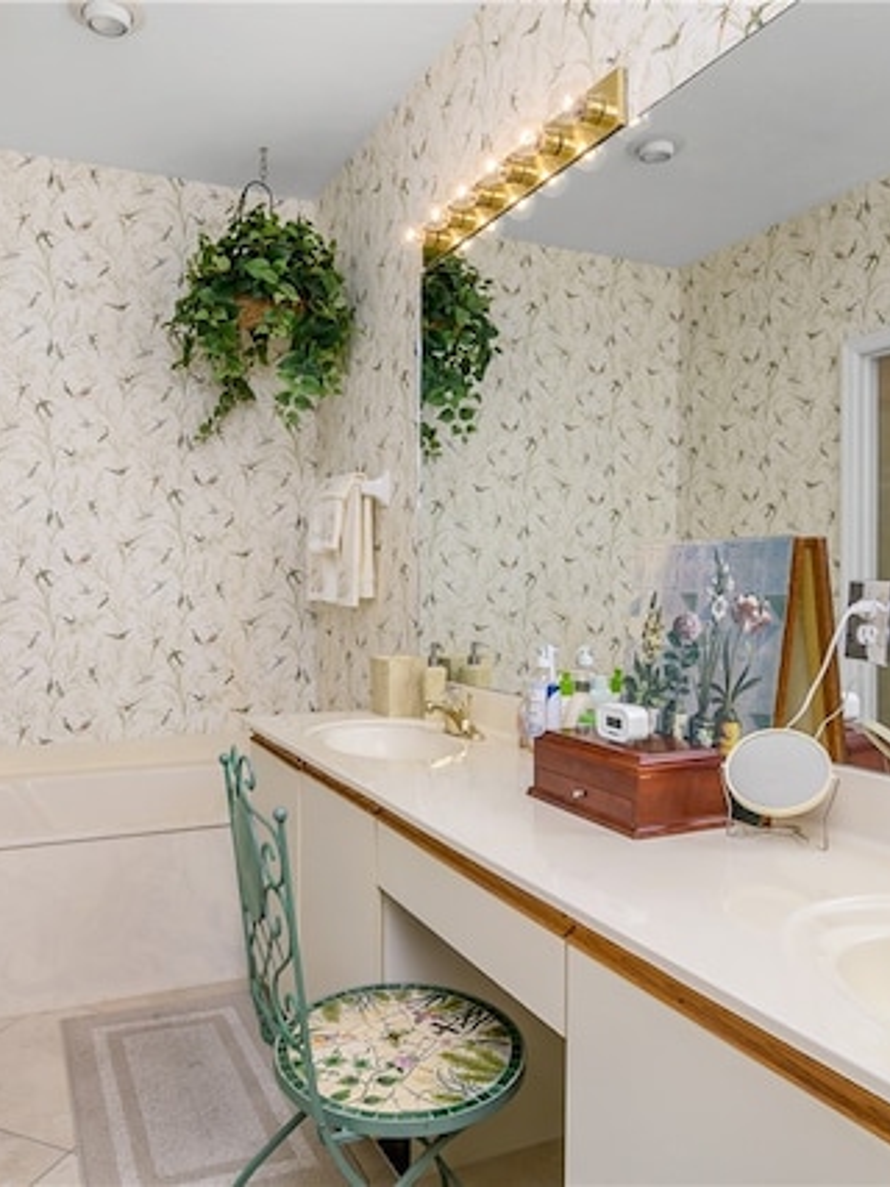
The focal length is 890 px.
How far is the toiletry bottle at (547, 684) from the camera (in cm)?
190.2
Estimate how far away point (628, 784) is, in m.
1.295
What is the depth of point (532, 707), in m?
1.847
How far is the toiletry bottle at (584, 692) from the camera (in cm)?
184.4
